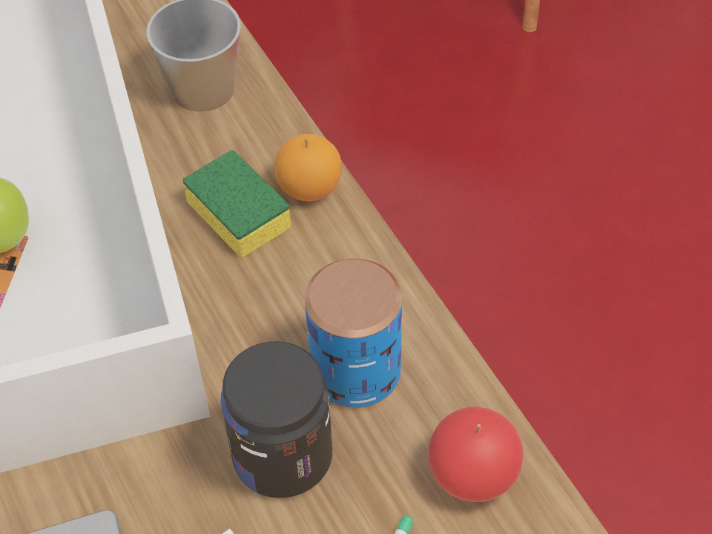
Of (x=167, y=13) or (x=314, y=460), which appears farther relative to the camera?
(x=167, y=13)

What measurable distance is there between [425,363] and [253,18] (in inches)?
62.99

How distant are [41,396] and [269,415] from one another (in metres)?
0.175

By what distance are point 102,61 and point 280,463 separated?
0.401 m

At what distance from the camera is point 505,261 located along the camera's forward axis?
2168mm

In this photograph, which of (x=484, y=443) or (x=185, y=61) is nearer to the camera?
(x=484, y=443)

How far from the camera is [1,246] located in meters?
1.107

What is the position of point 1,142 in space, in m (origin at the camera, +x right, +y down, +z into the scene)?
(-0.336, -0.118, 1.219)

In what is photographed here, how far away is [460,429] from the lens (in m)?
0.954

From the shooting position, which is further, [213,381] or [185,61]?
[185,61]

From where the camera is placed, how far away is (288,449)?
36.61 inches

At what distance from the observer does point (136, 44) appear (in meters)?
1.299

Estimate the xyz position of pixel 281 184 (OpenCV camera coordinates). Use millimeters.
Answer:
(-67, -74, 1148)

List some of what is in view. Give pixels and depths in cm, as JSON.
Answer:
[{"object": "cup", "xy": [196, 39], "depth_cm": 125.2}, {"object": "sponge", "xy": [236, 203], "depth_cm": 113.0}]

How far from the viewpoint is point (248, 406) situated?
3.005 ft

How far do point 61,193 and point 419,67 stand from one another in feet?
4.475

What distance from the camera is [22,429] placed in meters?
0.975

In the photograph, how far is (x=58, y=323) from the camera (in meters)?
1.093
